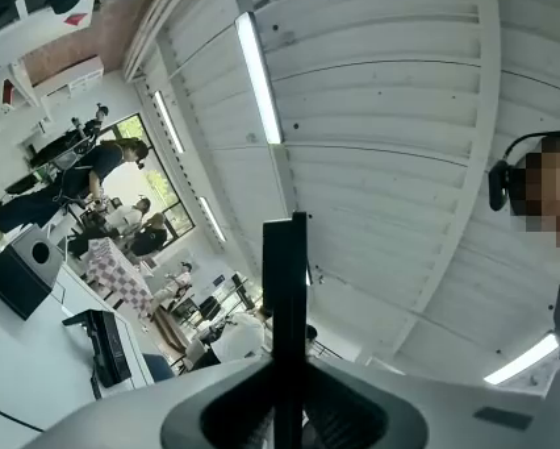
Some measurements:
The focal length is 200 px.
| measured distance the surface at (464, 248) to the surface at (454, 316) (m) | 1.08 |
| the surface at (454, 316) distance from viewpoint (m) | 1.83 |
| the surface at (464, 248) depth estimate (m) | 1.48 |
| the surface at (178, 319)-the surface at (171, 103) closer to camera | surface at (171, 103) |
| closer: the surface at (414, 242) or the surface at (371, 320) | surface at (414, 242) |
